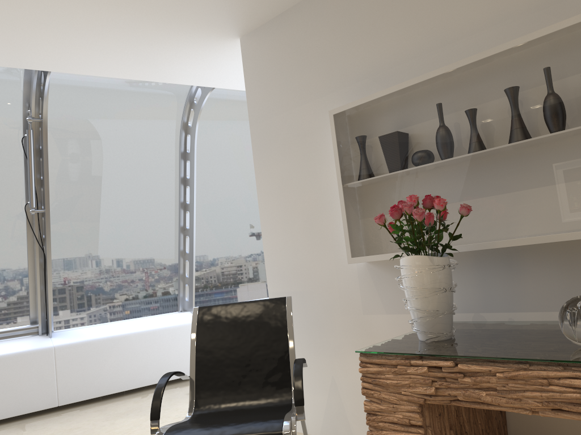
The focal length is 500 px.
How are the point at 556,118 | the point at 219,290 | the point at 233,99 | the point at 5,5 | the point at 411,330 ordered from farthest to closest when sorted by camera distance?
the point at 219,290, the point at 233,99, the point at 5,5, the point at 411,330, the point at 556,118

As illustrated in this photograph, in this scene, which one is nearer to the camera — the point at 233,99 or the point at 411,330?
the point at 411,330

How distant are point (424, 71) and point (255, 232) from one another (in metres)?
4.12

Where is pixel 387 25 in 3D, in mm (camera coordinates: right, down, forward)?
(564, -1114, 2918)

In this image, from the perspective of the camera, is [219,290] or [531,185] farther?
[219,290]

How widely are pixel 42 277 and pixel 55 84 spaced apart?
6.44ft

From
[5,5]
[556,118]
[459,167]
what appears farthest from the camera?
[5,5]

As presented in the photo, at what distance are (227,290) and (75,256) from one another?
1.91 meters

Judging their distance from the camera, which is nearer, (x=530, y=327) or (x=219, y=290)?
(x=530, y=327)

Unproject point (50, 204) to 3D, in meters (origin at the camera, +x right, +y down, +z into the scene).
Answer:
(-2.47, -0.13, 5.19)

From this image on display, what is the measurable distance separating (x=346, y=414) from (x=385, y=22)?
7.87ft

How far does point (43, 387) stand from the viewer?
4.81m

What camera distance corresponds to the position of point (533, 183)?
7.26ft

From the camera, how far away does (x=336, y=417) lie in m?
3.23

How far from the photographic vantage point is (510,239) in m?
2.29

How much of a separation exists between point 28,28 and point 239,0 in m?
1.41

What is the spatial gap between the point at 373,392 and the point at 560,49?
5.40 feet

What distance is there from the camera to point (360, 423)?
3.10 m

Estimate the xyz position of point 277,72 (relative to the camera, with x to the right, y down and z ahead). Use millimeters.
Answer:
(-94, -1025, 3557)

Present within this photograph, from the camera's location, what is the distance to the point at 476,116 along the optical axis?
239 cm

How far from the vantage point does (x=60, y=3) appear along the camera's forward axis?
10.1 ft

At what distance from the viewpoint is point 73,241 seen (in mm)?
5365

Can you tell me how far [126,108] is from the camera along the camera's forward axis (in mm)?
5357
